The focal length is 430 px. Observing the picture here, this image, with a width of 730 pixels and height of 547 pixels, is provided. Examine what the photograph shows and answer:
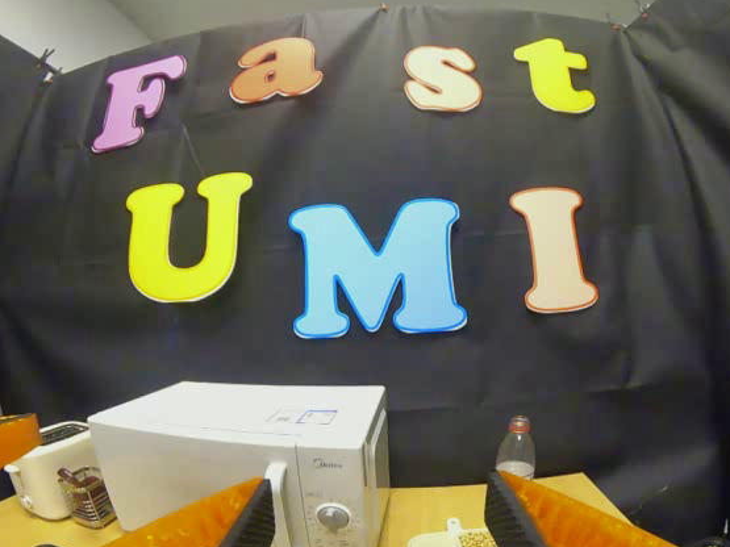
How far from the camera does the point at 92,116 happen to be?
92.2 centimetres

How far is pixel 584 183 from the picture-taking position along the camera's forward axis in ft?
2.715

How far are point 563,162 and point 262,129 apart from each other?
27.11 inches

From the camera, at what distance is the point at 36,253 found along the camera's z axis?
0.843m

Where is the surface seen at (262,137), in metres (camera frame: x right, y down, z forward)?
(-0.236, -0.360, 0.911)

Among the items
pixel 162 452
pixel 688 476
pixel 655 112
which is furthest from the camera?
pixel 655 112

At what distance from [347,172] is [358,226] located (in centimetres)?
14.0

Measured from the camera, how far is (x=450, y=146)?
874 millimetres

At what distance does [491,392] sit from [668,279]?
0.484 metres

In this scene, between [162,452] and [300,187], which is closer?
[162,452]

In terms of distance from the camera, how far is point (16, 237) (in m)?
0.843

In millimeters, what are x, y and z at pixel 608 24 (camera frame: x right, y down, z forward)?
(720, -880, 901)

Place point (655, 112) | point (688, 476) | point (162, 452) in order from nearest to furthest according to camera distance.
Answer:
point (162, 452) < point (688, 476) < point (655, 112)

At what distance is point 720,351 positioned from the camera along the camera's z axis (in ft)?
2.085

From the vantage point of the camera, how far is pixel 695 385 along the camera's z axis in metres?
0.673

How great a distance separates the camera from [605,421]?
720mm

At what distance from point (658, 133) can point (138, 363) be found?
1378 millimetres

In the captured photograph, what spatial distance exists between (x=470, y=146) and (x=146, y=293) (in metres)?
0.806

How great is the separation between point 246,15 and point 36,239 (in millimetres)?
1972

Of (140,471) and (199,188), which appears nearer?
(140,471)

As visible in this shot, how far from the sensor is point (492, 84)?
891 mm

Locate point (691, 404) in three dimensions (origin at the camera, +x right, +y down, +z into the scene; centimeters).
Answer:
(70.7, 30.3, 66.7)
